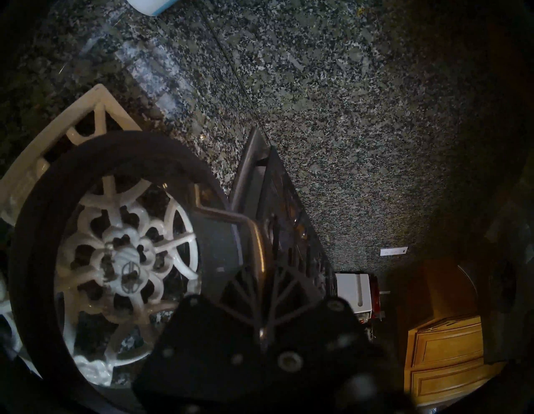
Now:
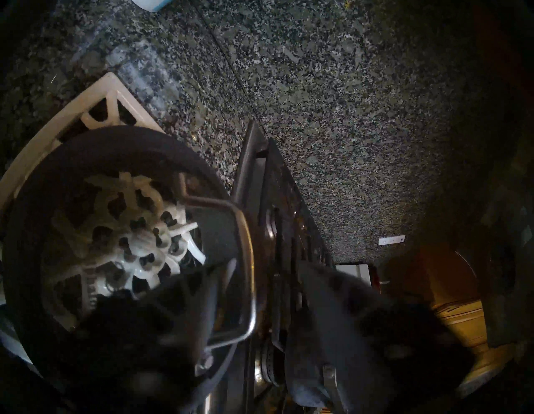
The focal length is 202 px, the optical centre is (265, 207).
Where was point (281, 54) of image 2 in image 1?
[286, 61]
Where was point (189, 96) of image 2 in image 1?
[186, 104]
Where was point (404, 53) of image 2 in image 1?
[413, 63]
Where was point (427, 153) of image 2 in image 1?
[433, 167]
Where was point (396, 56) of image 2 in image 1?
[405, 66]
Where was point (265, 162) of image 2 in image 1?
[265, 171]
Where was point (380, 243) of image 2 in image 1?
[382, 254]
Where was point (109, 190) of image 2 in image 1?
[93, 208]
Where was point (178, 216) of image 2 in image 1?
[165, 231]
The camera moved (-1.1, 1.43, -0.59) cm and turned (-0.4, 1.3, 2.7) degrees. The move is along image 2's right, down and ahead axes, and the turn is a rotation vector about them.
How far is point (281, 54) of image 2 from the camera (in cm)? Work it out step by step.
Same point in image 1: (286, 61)
Lens distortion: too large to triangulate
Depth: about 31.5 cm
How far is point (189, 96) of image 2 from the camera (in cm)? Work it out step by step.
Same point in image 1: (186, 104)
Lens distortion: too large to triangulate
Depth: about 22.0 cm
